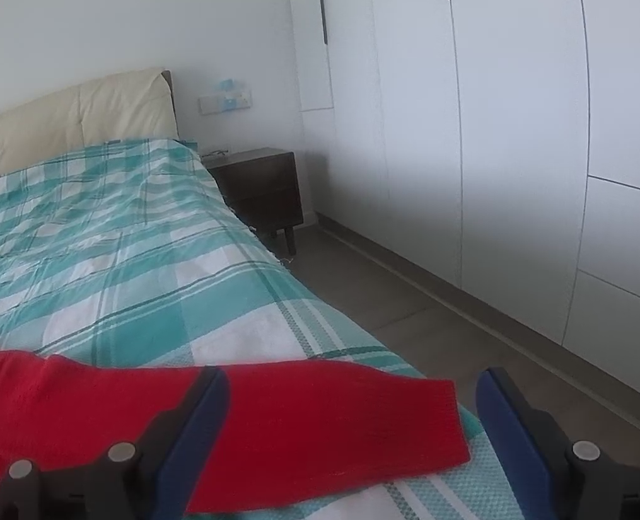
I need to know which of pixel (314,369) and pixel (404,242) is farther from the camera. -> Pixel (404,242).
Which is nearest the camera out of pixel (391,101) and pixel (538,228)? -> Pixel (538,228).
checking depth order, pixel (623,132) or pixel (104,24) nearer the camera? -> Pixel (623,132).
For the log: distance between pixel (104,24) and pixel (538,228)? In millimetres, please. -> 1912 mm.
